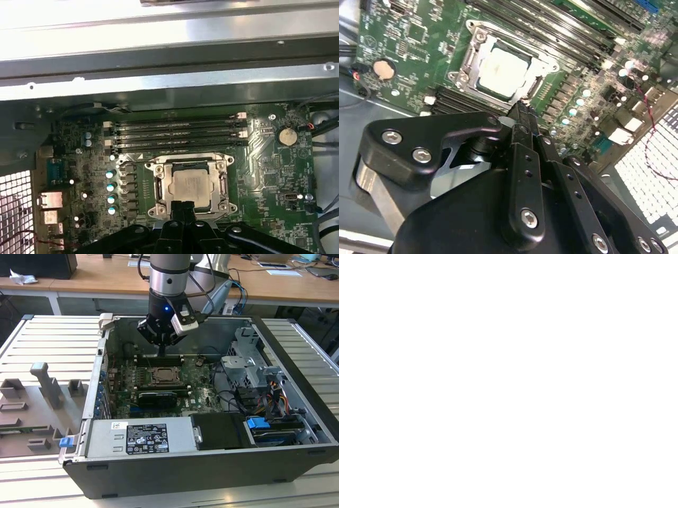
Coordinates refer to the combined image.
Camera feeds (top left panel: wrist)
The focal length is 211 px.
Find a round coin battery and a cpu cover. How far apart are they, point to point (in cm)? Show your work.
Round coin battery: at (287, 136), depth ≈ 23.5 cm
Cpu cover: at (161, 178), depth ≈ 24.1 cm
Difference across the image ≈ 14.9 cm
Depth difference = 24.1 - 23.5 = 0.6 cm
Distance = √(difference across the image² + depth difference²) = √(14.9² + 0.6²) = 14.9 cm
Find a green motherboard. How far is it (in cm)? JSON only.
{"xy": [264, 153], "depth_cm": 24.1}
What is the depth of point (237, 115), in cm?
22.8
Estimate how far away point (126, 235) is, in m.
0.103
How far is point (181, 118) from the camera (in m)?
0.243
